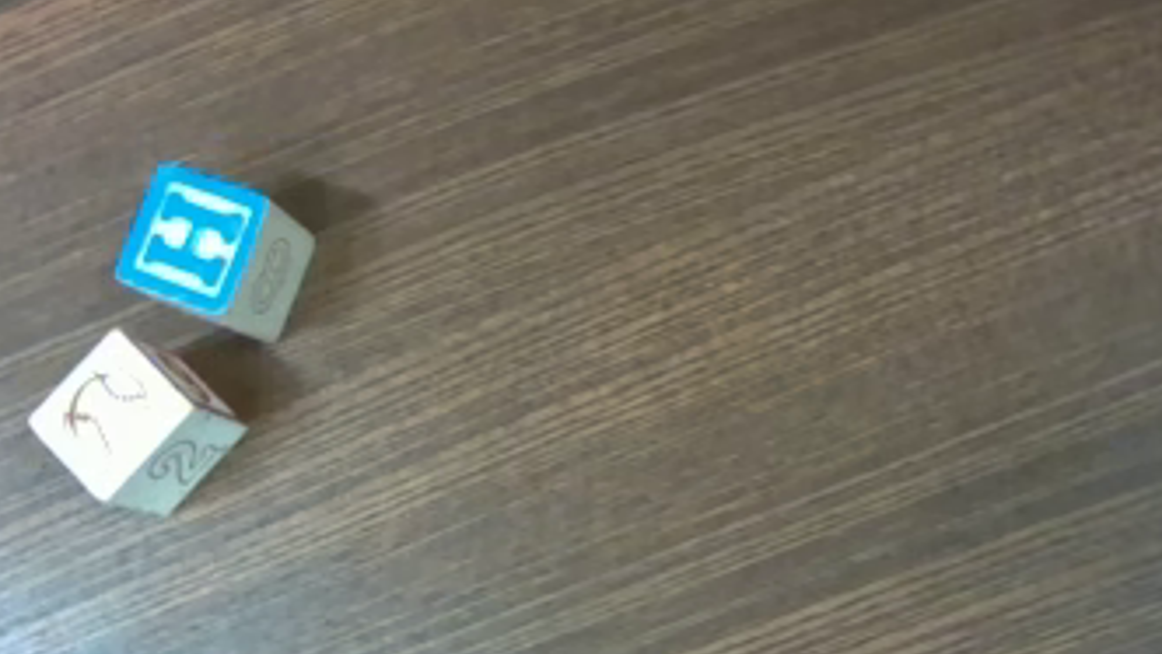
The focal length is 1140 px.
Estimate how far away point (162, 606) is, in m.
0.283
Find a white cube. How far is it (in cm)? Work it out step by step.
Pixel: (138, 424)
Edges: (74, 370), (194, 481)
Size in the image = √((194 − 74)² + (481 − 370)²) = 163 px
True size ≈ 3.8 cm
Depth = focal length × true size ÷ size in the image = 1140 × 3.8 ÷ 163 = 26.6 cm
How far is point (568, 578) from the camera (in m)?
0.274
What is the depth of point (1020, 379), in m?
0.272
